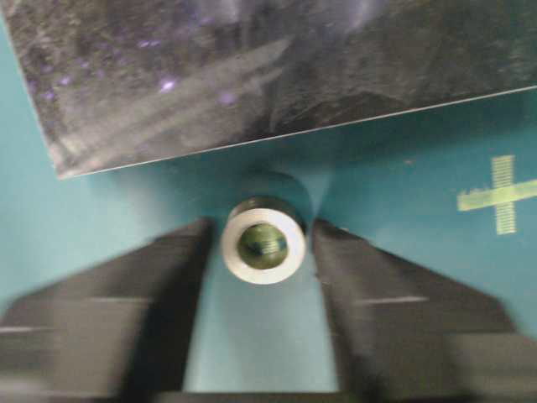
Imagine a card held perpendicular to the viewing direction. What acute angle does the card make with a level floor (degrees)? 21
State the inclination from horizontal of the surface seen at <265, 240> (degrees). 2
